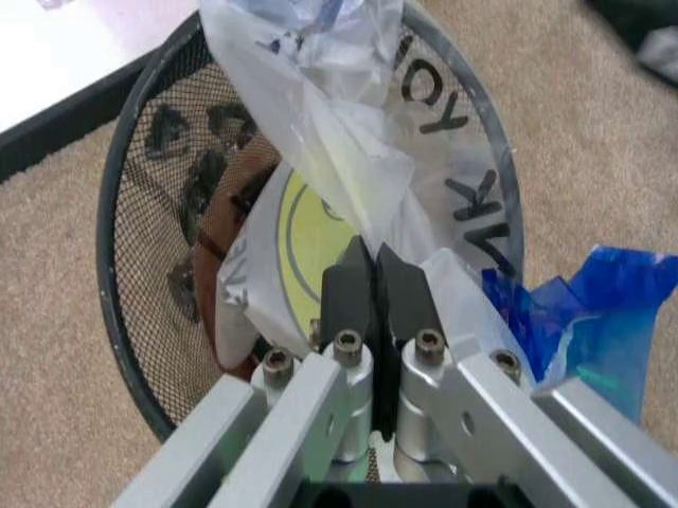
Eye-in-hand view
Which is closest to the camera between the surface at (553, 239) and the surface at (380, 313)? -> the surface at (380, 313)
depth check: the surface at (585, 233) vs the surface at (507, 266), which is farther -> the surface at (585, 233)
How much more depth does the surface at (517, 52) have than the surface at (393, 303)? Give it in cm. -> 41.6 centimetres
Give the depth of the surface at (492, 420) relative to the camera. Give it in cm. -> 6.8 centimetres
